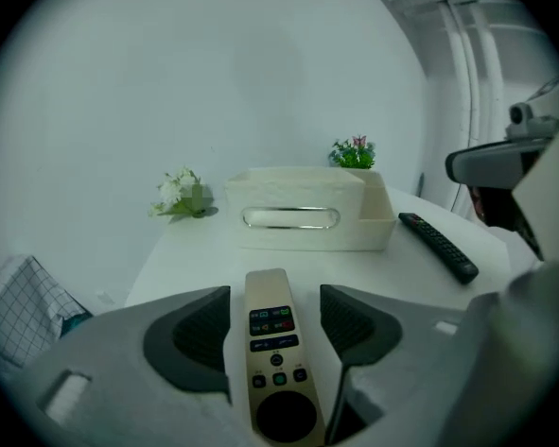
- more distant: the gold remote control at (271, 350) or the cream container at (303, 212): the cream container
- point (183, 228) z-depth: 28 cm
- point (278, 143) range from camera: 41 cm
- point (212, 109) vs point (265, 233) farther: point (212, 109)
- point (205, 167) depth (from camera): 37 cm
